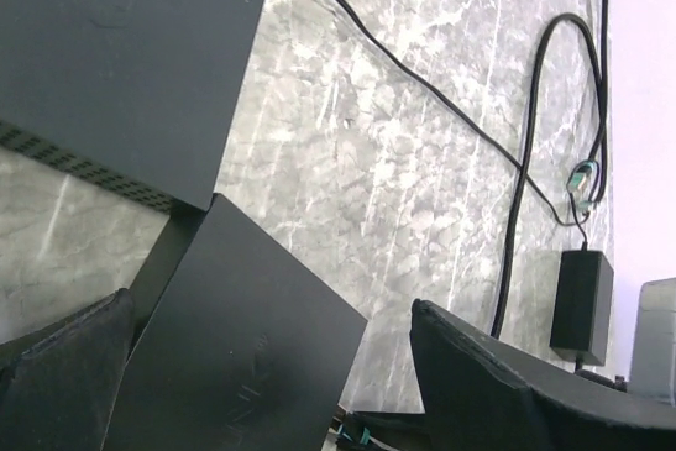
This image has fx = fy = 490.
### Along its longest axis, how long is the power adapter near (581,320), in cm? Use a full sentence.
The estimate for the length of the power adapter near (581,320) is 11.1 cm.

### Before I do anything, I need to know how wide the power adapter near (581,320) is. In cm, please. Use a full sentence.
The true width of the power adapter near (581,320) is 5.4 cm.

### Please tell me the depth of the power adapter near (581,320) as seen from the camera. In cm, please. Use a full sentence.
The power adapter near (581,320) sits 46.3 cm from the camera.

